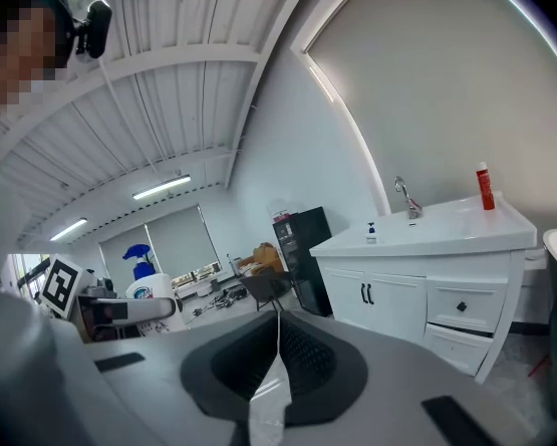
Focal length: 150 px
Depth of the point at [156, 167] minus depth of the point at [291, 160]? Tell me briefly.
The gap is 0.6 meters.

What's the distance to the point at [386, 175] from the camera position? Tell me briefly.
It's about 1.0 meters away.

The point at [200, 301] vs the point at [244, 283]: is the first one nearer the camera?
No

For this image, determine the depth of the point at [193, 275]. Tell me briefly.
About 3.5 meters.

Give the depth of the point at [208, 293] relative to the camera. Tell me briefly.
The camera is 3.3 meters from the point at [208, 293].

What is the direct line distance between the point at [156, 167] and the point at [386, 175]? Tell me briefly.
It comes to 3.3 meters.

